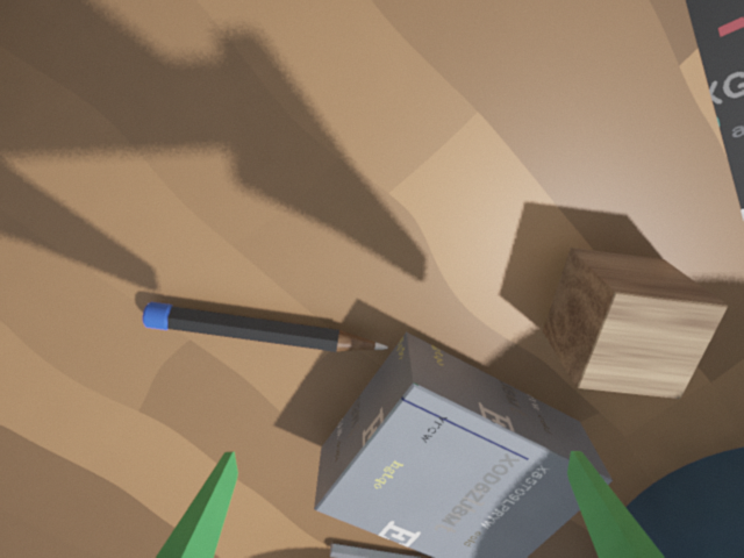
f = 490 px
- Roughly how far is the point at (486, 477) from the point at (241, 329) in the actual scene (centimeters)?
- 10.2 cm
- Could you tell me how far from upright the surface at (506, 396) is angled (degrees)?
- 0 deg
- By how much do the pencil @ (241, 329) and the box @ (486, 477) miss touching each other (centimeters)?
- 0.4 cm
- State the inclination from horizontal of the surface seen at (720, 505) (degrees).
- 76 deg
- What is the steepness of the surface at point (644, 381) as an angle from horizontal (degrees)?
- 0 deg
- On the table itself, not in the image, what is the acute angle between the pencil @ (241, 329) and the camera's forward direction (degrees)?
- 79 deg
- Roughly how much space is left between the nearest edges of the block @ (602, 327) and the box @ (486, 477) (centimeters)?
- 2.6 cm
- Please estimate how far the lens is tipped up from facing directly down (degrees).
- 26 deg
